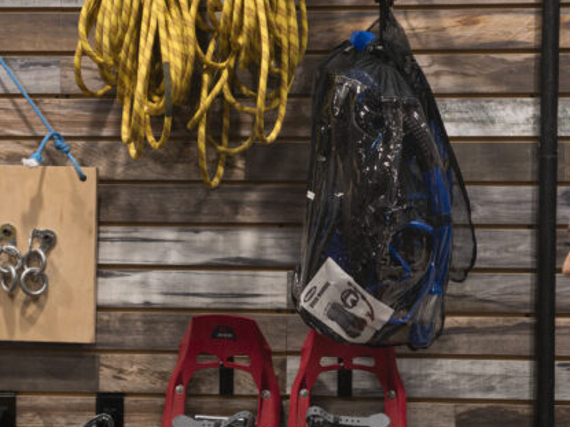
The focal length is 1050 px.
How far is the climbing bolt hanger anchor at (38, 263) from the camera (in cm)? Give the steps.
Endpoints: (44, 228), (31, 297)
True size ≈ 19.0 cm
Size in pixels = sqrt((44 - 31)^2 + (297 - 228)^2) = 70 px
Depth = focal length * true size / size in pixels = 1050 * 19.0 / 70 = 285.0 cm
